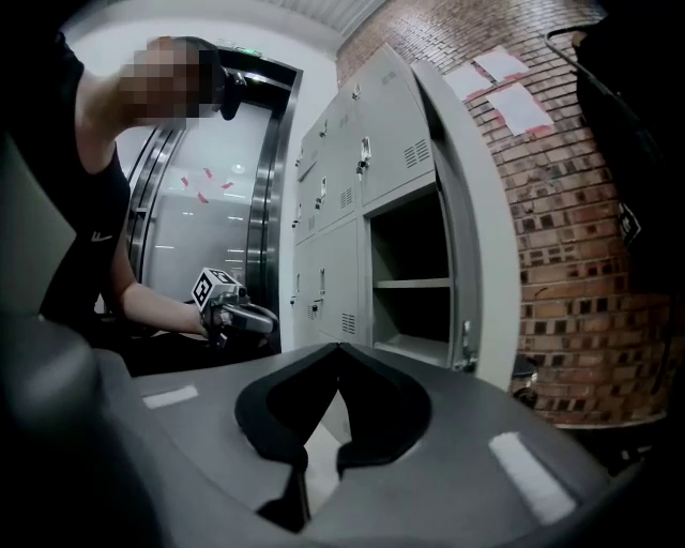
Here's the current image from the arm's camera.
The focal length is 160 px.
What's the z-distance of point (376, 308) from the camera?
Point (376, 308) sits 47.4 cm from the camera.

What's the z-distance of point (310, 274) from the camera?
Point (310, 274) sits 78.3 cm from the camera.

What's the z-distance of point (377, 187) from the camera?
Point (377, 187) sits 46.5 cm from the camera.

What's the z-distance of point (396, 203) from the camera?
Point (396, 203) sits 42.0 cm from the camera.

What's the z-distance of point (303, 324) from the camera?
Point (303, 324) sits 82.8 cm from the camera.

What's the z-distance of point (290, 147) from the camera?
Point (290, 147) sits 105.9 cm from the camera.

